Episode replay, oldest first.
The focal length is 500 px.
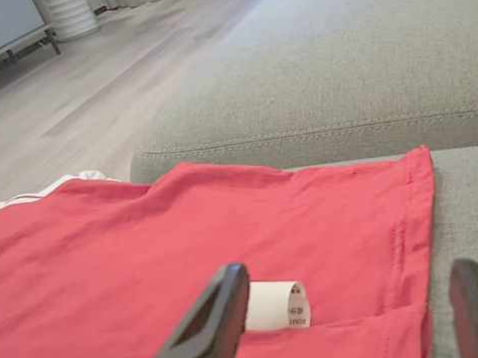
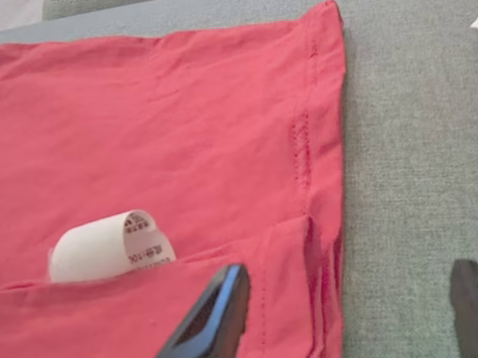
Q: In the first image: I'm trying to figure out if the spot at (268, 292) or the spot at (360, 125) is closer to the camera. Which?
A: The spot at (268, 292).
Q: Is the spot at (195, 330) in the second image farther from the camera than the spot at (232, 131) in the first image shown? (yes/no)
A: No.
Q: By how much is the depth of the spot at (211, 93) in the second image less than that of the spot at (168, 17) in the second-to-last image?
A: 292.0 centimetres.
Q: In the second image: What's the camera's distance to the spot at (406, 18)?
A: 23.6 centimetres.
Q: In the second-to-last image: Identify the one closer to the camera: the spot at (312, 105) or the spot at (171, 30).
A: The spot at (312, 105).
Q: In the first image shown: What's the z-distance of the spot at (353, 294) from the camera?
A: 19.9 centimetres.
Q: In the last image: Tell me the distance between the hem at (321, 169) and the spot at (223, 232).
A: 3.8 centimetres.
